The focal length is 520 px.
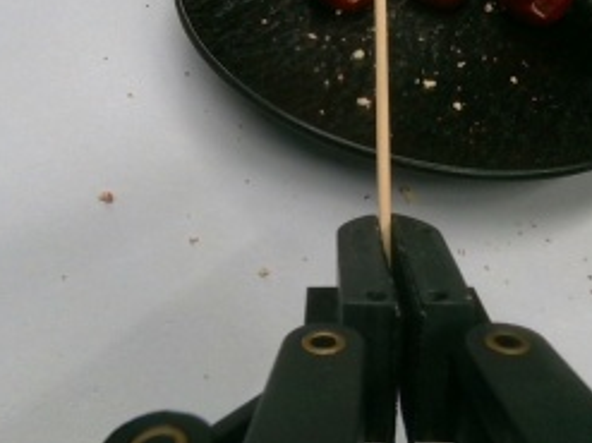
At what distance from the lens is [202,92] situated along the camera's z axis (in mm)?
200

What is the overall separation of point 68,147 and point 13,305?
2.31 inches

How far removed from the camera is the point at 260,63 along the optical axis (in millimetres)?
183

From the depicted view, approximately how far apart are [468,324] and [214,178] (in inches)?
4.63

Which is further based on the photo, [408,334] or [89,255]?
[89,255]

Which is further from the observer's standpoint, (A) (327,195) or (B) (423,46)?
(B) (423,46)

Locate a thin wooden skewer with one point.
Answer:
[379, 111]

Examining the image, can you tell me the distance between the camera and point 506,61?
20.8 cm

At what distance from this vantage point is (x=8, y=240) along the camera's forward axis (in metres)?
0.158

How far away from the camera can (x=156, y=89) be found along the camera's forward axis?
199 millimetres

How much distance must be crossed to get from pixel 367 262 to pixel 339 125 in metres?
0.084

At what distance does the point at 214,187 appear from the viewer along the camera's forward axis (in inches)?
6.82

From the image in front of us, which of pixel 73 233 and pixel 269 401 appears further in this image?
pixel 73 233

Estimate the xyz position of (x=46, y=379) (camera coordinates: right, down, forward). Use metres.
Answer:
(-0.063, 0.040, 0.135)

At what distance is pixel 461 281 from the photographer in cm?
8.0

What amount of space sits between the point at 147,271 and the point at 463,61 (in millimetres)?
146

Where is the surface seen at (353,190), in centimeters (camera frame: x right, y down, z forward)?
(2.0, -1.1, 17.6)

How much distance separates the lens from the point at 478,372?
64 millimetres
